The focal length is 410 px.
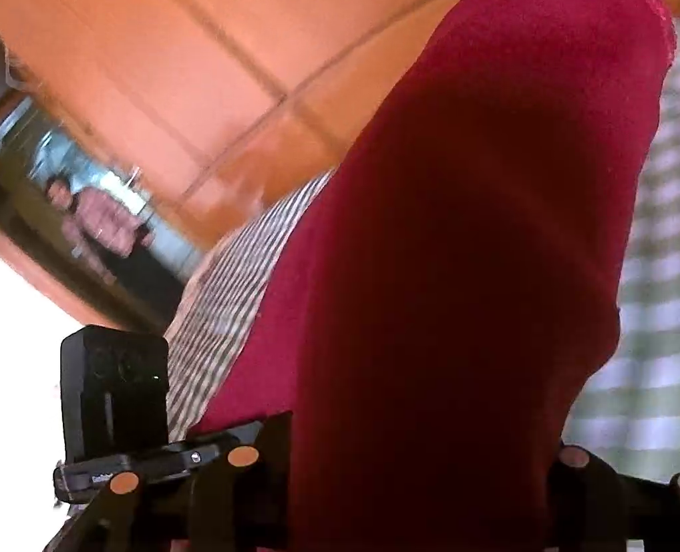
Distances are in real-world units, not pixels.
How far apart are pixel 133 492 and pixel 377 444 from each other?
0.05 meters

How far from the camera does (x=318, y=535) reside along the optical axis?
2.69 inches

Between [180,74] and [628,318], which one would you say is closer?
[628,318]

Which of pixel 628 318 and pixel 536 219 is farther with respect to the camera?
pixel 628 318

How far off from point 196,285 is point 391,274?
0.86 metres

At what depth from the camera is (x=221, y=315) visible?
626 mm

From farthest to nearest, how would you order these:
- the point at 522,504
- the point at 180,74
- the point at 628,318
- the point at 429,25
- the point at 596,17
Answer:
the point at 180,74
the point at 429,25
the point at 628,318
the point at 596,17
the point at 522,504

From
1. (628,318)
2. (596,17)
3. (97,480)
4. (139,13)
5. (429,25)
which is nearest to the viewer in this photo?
(596,17)

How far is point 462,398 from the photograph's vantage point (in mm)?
71

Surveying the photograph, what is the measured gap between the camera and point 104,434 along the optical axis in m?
0.20

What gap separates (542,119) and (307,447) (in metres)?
0.09

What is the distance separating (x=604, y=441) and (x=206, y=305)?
26.79 inches

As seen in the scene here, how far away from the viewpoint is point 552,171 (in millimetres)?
85

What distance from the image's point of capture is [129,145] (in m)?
1.02

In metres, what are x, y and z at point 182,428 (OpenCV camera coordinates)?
(-0.219, 0.202, 0.502)

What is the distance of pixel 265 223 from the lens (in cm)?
73.7

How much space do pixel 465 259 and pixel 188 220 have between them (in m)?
1.33

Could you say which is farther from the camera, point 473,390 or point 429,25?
point 429,25

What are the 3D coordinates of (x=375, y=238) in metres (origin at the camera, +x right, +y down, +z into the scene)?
(0.007, -0.008, 0.083)

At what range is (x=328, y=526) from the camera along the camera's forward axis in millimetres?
68

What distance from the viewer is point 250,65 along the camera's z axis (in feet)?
1.90

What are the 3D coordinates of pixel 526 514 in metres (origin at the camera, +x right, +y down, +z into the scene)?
(0.034, 0.047, 0.064)

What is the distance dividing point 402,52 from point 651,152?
34.0 cm
